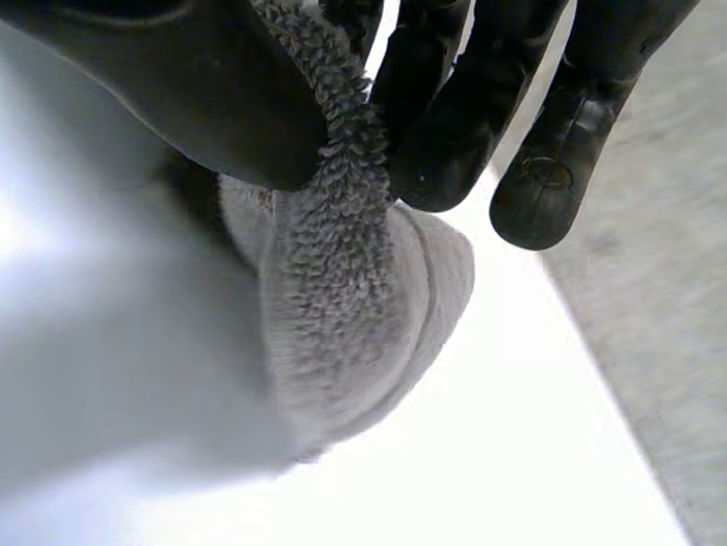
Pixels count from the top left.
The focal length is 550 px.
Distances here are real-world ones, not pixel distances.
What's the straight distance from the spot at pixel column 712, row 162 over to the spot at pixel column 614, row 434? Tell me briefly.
I'd say 29.2 cm.
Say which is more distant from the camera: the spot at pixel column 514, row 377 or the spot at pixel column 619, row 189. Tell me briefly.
It would be the spot at pixel column 619, row 189.
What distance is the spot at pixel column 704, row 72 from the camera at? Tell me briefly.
I'd say 52.7 cm.
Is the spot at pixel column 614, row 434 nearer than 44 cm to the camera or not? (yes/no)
no
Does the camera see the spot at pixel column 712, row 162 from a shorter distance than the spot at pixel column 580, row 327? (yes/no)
yes
